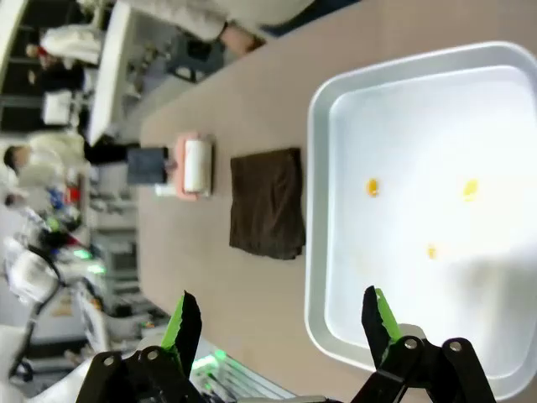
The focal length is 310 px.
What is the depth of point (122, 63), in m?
1.54
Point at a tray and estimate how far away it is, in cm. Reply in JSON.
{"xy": [437, 125], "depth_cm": 28.7}
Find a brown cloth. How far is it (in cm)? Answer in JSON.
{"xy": [267, 222], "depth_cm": 47.1}
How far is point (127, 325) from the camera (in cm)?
212.9
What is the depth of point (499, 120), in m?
0.23
